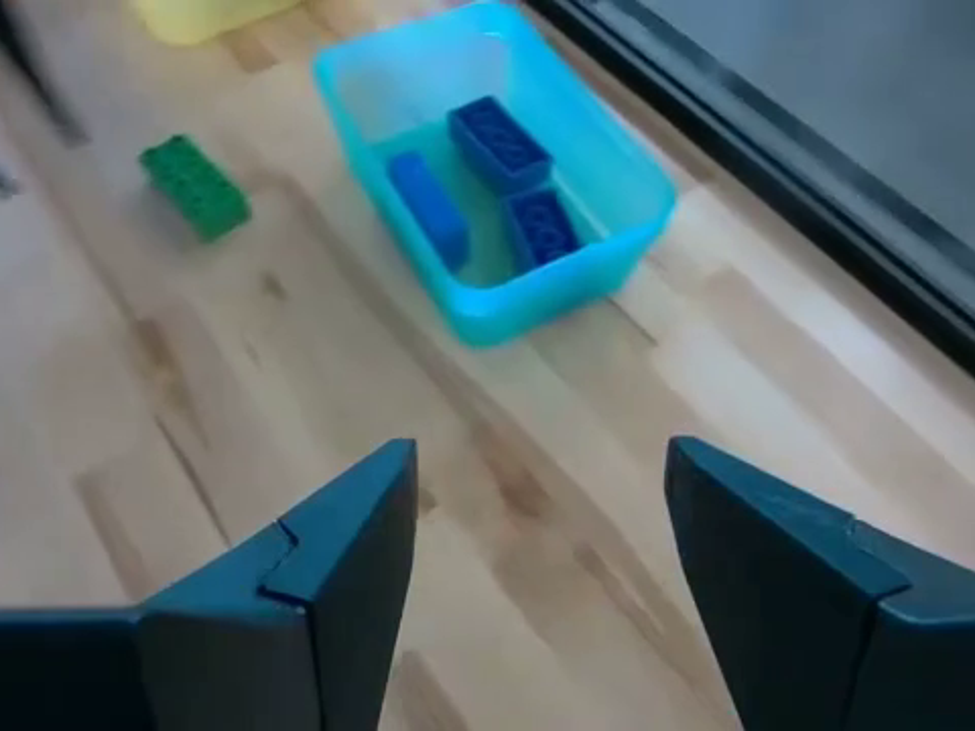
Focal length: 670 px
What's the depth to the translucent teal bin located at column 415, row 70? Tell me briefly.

Approximately 39.2cm.

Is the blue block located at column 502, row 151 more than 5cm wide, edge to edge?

no

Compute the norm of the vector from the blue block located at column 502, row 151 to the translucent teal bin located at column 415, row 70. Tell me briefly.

Just about 7.1cm.

